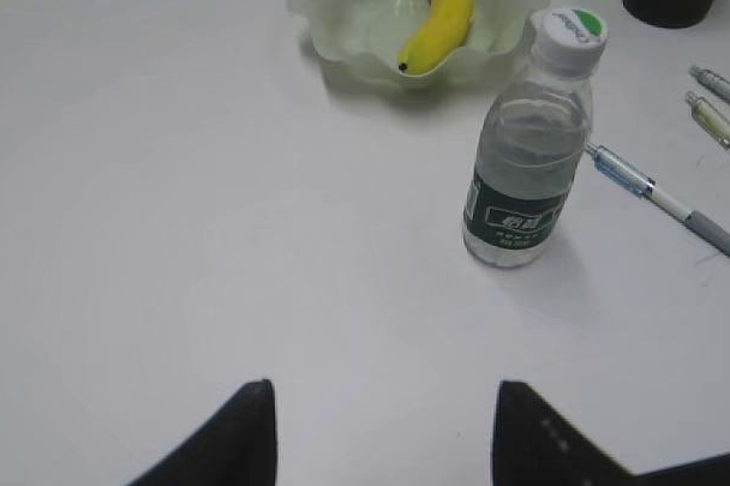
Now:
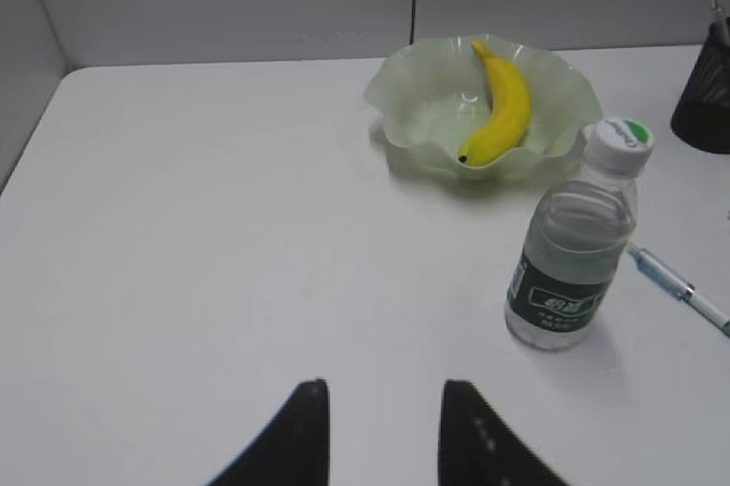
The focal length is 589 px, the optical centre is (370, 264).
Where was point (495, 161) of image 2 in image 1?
[438, 66]
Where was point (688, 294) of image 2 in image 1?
[649, 190]
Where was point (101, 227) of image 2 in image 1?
[11, 188]
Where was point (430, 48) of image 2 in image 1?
out of view
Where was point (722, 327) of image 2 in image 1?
[684, 220]
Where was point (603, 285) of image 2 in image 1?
[561, 196]
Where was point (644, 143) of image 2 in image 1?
[596, 36]
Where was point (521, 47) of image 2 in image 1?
out of view
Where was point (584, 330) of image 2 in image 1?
[544, 243]
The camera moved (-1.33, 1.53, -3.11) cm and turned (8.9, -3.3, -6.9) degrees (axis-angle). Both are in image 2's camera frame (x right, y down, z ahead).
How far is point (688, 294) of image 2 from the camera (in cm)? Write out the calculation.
In image 1: (649, 190)
Lens distortion: small
Without the rotation = (649, 190) rotated by (-8.9, 3.3, 6.9) degrees = (692, 318)
Shift in y = 318 - 294 = 24 px
Pixels from centre = 318 - 264 = 54 px
Depth = (focal length * move down - pixels from centre * move ahead) / shift = (589 * 1.53 - 54 * (-3.11)) / 24 = (901.17 - (-167.94)) / 24 = 1069.11 / 24 = 44.5 cm
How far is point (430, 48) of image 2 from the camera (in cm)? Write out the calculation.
In image 1: out of view, so can't triangulate
Depth: about 61.0 cm
